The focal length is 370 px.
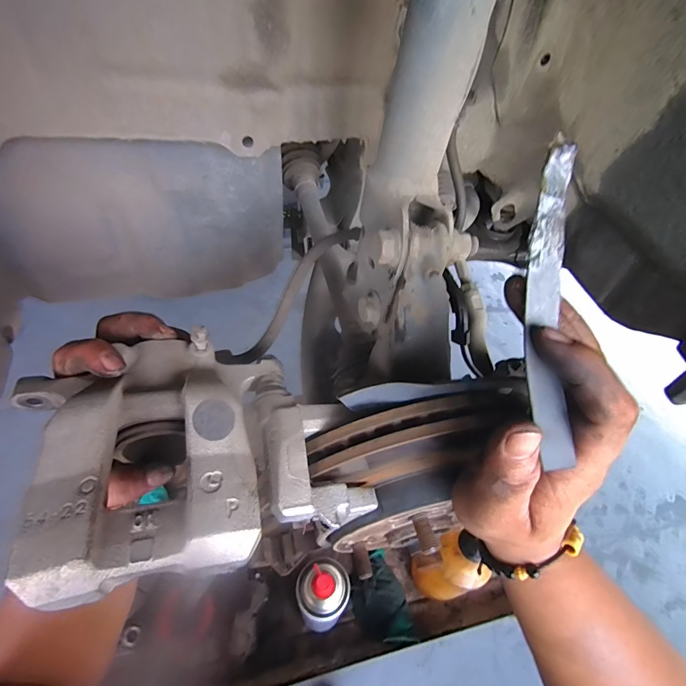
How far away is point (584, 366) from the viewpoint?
5.96 inches

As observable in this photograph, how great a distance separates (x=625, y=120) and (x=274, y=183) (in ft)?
1.166

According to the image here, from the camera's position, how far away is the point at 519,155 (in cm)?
41.3

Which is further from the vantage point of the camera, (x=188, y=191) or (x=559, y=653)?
(x=188, y=191)

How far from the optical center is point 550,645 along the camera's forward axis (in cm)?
21.1

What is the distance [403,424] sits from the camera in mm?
221

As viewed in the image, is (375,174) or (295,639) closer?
(375,174)

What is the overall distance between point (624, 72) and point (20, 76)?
0.487 m

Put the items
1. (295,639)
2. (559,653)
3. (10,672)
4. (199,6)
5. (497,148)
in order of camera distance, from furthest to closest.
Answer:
(295,639) > (497,148) > (10,672) > (199,6) > (559,653)

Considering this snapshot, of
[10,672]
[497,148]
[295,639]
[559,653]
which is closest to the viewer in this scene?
[559,653]

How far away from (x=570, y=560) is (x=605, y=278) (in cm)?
40.9

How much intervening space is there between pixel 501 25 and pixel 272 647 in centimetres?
80.6

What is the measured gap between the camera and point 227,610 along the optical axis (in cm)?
56.2

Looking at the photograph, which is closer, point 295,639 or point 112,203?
point 112,203

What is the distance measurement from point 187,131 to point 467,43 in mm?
208

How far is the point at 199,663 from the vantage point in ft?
1.743

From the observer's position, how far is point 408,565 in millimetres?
644

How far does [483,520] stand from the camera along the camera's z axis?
0.181 meters

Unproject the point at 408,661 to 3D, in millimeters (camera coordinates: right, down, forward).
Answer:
(207, 1007, 1173)

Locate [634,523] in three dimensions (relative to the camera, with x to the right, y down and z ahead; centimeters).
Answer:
(117.5, 72.7, 149.4)

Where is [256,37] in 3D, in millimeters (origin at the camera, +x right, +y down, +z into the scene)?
(-60, -213, 259)

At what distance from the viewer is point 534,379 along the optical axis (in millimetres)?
168

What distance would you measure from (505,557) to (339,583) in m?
0.309
